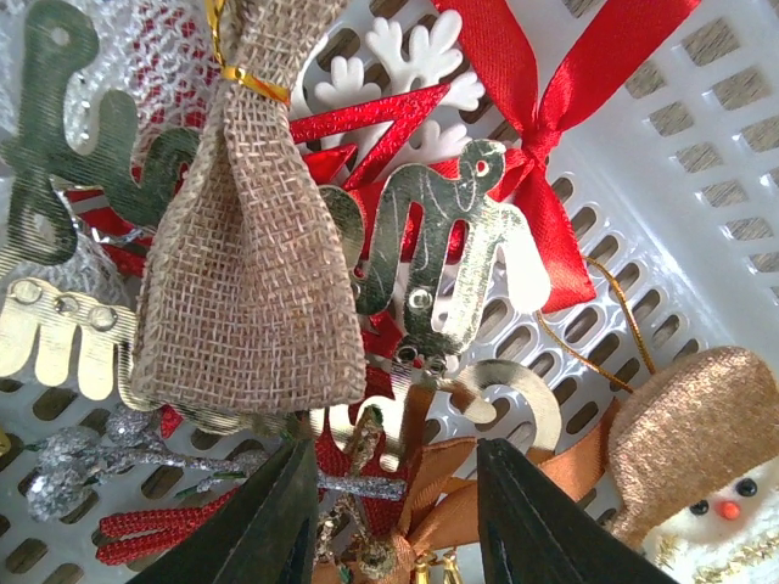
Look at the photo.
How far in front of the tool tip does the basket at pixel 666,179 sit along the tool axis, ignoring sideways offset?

Roughly 3.6 centimeters.

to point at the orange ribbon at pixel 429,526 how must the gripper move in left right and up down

About 0.7 centimeters to the right and 1.9 centimeters down.

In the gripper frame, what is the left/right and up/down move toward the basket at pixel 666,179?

Move 6.0 centimeters to the right and 5.1 centimeters up to align with the basket at pixel 666,179.

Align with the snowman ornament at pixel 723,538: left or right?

right

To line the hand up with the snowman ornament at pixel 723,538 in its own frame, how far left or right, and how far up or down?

To line the gripper up with the snowman ornament at pixel 723,538 in its own frame, it should move 8.1 centimeters to the right and 3.2 centimeters down.

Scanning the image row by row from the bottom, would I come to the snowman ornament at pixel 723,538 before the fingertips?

Yes.

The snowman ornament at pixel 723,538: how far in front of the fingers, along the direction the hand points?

It's 0.9 centimeters.

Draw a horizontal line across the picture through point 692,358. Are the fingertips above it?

No.

